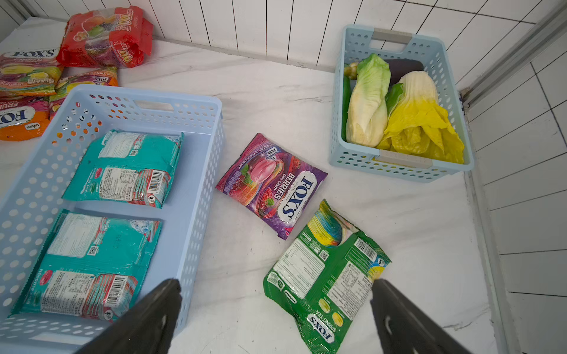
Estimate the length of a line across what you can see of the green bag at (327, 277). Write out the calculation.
Real span ≈ 16.3 cm
Edge pixels: (295, 321), (362, 231)
Apparent span = √((362 - 295)² + (321 - 231)²) = 112 px
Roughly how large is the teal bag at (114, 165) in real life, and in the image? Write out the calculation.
Real span ≈ 16.5 cm
Edge pixels: (80, 163), (174, 171)
Apparent span = √((174 - 80)² + (171 - 163)²) = 94 px
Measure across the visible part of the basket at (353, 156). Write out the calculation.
Real span ≈ 29.1 cm
Edge pixels: (394, 177), (418, 35)
Apparent span = √((418 - 394)² + (177 - 35)²) = 144 px
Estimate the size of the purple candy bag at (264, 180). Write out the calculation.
Real span ≈ 14.5 cm
Edge pixels: (235, 162), (304, 206)
Apparent span = √((304 - 235)² + (206 - 162)²) = 82 px
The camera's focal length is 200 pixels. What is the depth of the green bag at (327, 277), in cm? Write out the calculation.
Depth = focal length × real span / apparent span = 200 × 16.3 / 112 = 29.1 cm
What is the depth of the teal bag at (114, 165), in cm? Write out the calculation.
Depth = focal length × real span / apparent span = 200 × 16.5 / 94 = 35.1 cm
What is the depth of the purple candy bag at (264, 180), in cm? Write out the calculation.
Depth = focal length × real span / apparent span = 200 × 14.5 / 82 = 35.4 cm
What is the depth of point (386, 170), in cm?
35.9
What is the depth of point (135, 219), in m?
0.33
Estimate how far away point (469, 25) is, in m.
0.38
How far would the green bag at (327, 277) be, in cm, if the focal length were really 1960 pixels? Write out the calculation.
Depth = focal length × real span / apparent span = 1960 × 16.3 / 112 = 285.2 cm
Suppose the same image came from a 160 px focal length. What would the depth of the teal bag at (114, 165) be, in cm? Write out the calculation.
Depth = focal length × real span / apparent span = 160 × 16.5 / 94 = 28.1 cm
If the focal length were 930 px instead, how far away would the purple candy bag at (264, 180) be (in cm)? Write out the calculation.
Depth = focal length × real span / apparent span = 930 × 14.5 / 82 = 164.5 cm
